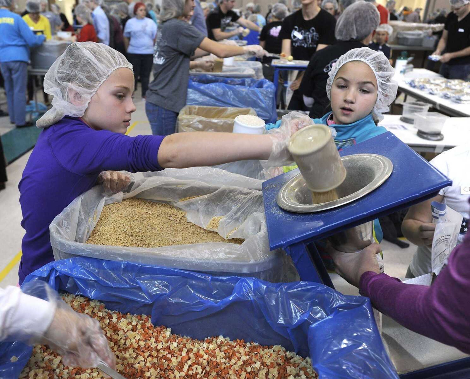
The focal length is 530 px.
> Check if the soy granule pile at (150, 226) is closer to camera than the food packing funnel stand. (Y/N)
N
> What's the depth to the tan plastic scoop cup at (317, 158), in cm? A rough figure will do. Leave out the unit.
104
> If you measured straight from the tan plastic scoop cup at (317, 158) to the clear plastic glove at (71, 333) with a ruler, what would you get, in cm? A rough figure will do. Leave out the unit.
56
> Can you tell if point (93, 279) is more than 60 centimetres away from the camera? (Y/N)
Y
